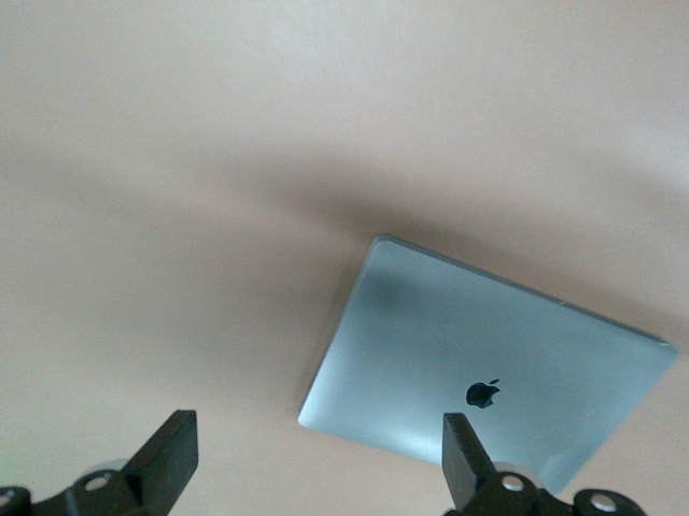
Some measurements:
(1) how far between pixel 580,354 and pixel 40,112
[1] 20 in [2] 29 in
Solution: [1]
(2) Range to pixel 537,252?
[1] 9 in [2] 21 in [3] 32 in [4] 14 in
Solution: [4]
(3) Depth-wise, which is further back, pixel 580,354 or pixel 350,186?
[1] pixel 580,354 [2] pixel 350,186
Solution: [1]
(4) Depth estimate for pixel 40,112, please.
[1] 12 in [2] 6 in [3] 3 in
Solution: [1]
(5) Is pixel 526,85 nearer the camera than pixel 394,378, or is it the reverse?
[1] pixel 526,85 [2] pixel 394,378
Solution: [1]
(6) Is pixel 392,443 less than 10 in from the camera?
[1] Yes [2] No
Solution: [2]
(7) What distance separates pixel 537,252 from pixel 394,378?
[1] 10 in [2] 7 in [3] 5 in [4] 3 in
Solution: [2]
